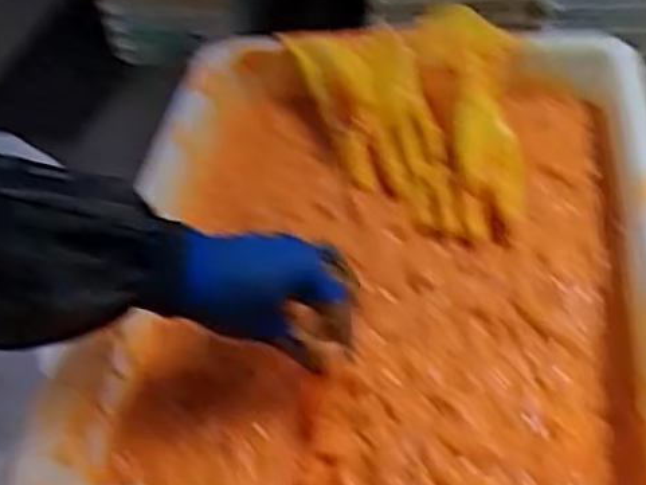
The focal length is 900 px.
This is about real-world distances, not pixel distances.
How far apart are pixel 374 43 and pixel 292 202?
19.0 centimetres

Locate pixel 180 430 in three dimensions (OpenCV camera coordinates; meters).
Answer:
(-0.096, 0.127, 0.609)

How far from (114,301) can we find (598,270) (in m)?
0.386

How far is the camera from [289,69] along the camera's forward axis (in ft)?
2.848

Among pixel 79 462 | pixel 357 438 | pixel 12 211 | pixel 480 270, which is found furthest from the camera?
pixel 480 270

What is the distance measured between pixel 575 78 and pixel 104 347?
0.521 metres

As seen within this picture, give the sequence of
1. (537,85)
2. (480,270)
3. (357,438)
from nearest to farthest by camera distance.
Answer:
(357,438) < (480,270) < (537,85)

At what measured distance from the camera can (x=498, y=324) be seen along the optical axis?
0.665 meters

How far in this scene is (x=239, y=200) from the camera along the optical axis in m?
0.781

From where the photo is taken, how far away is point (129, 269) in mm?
494

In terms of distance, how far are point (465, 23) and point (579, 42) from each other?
0.110 m

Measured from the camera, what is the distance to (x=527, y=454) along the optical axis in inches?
22.68

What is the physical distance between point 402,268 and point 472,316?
0.216ft

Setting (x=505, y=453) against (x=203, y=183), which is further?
(x=203, y=183)

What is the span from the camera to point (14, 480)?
489mm

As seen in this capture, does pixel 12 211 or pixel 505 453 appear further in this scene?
pixel 505 453

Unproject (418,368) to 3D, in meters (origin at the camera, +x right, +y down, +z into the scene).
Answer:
(0.069, 0.091, 0.644)

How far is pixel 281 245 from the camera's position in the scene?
1.837 ft

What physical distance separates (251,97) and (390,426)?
39.7cm

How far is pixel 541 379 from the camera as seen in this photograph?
63.8cm

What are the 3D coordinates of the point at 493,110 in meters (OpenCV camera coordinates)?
(0.152, -0.117, 0.797)

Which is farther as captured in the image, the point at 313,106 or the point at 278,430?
the point at 313,106

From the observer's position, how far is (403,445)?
582 mm
